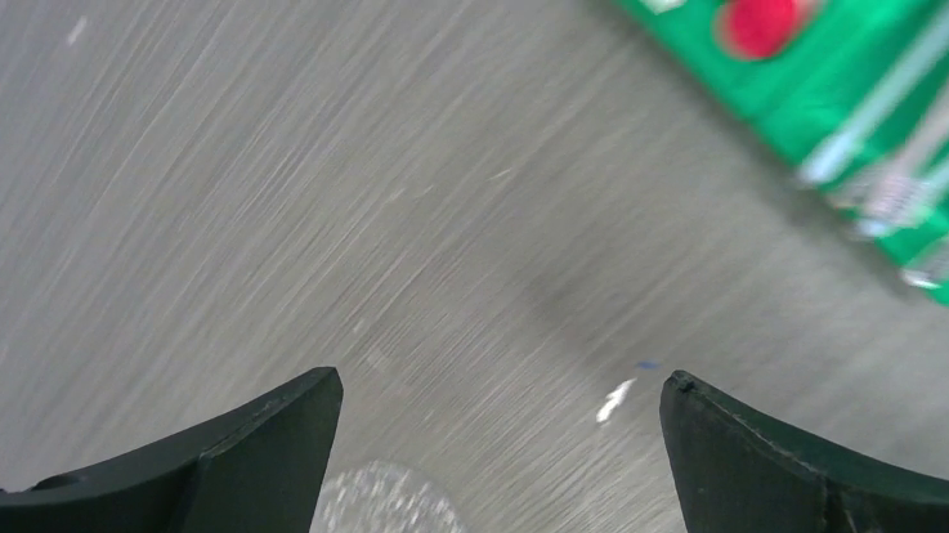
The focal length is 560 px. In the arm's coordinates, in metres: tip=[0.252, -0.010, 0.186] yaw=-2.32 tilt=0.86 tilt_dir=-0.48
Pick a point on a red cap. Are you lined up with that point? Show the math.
Red cap: at (747, 39)
Spot straight below the gripper: (593, 332)
Offset right in the picture ≈ 0.073 m
Offset up in the picture ≈ 0.130 m
Picture right, in the arm's axes = (cos(yaw), sin(yaw)) = (cos(-2.32), sin(-2.32)) = (-0.681, -0.732)
Picture up, in the arm's axes = (-sin(yaw), cos(yaw)) = (0.732, -0.681)
Move = offset right · picture right + offset up · picture up = 0.073 · (-0.681, -0.732) + 0.130 · (0.732, -0.681) = (0.045, -0.142) m
Goal = tip + move = (0.252, -0.010) + (0.045, -0.142) = (0.297, -0.152) m
Distance to move = √(0.045² + (-0.142)²) = 0.149 m
Lined up (within 0.02 m)? 0.149 ≥ 0.02, so no
